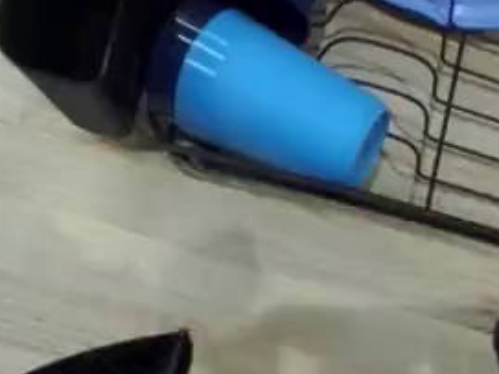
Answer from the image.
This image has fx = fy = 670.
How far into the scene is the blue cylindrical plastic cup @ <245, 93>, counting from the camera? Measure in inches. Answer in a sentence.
The range from the camera to the blue cylindrical plastic cup @ <245, 93> is 13.9 in.
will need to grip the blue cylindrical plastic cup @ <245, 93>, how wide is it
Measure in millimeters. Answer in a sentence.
A gripper closing on the blue cylindrical plastic cup @ <245, 93> needs an opening of about 64 mm.
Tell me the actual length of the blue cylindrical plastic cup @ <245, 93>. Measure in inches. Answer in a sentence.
Judging from the image, the blue cylindrical plastic cup @ <245, 93> is about 5.2 in long.
